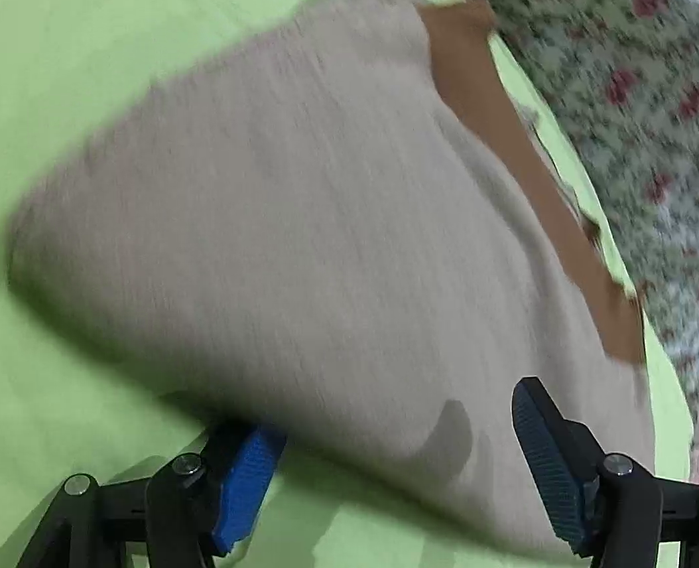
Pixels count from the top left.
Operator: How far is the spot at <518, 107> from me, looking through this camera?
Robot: 11.2 inches
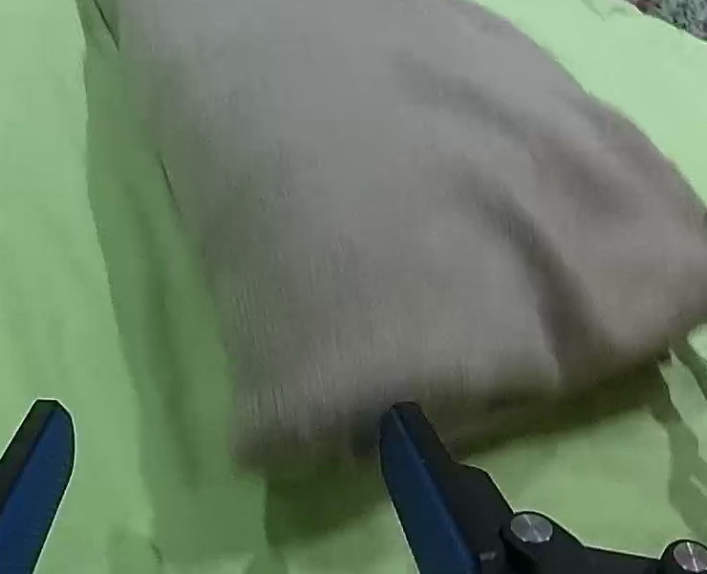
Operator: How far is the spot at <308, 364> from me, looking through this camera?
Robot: 5.9 inches
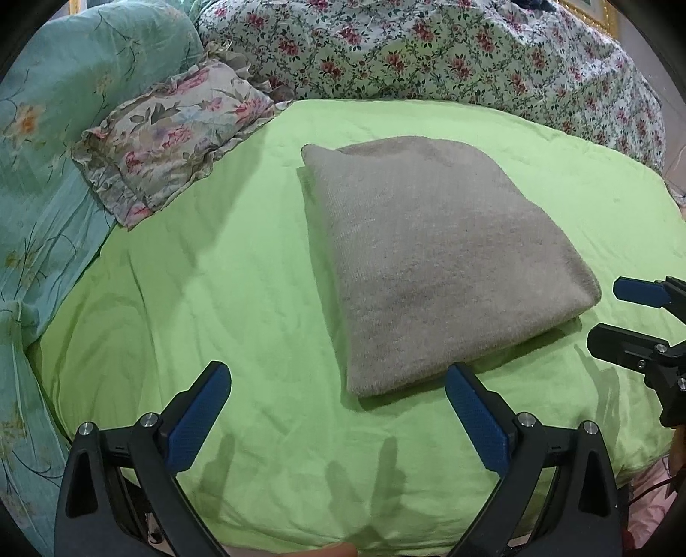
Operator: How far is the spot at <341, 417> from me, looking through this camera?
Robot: 6.7 inches
